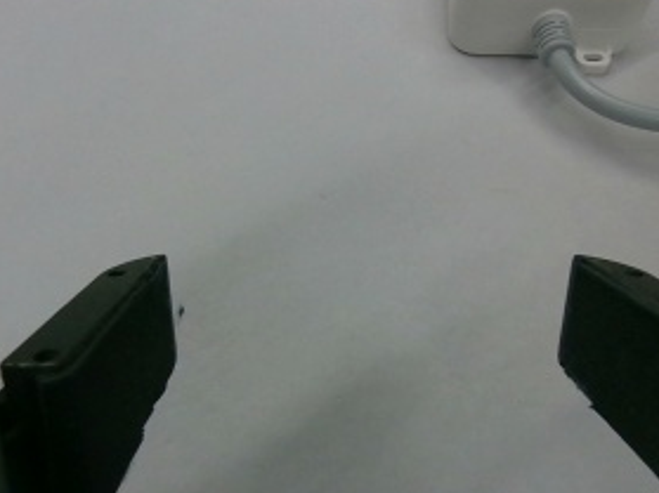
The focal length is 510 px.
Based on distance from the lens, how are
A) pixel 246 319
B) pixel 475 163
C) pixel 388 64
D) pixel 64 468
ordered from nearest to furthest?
1. pixel 64 468
2. pixel 246 319
3. pixel 475 163
4. pixel 388 64

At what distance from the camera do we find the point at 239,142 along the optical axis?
195 mm

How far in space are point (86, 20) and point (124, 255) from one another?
0.469 ft

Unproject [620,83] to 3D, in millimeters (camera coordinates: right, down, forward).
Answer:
(111, -62, 195)

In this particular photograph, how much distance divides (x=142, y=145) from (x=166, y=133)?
10 mm

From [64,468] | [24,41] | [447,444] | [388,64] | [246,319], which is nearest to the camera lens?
[64,468]

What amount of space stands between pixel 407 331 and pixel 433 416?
2.5 centimetres

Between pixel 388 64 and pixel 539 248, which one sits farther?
pixel 388 64

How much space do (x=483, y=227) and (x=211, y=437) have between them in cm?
10.5

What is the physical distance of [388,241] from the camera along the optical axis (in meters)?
0.167

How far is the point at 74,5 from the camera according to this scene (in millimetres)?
253

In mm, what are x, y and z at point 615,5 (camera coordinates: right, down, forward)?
(102, -86, 182)

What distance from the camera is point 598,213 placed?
16.6cm

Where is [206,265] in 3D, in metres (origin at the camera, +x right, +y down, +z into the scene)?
(-0.040, 0.006, 0.168)

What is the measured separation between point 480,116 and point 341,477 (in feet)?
0.445

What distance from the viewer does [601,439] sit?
0.430 feet

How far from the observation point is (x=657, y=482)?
12.5 cm

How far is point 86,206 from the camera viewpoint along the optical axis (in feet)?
0.607

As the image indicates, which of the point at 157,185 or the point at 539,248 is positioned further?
the point at 157,185

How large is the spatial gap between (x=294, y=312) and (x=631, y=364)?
9.6 centimetres

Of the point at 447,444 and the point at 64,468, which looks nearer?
the point at 64,468

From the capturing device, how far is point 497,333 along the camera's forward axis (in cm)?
14.8

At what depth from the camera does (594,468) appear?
12.8cm
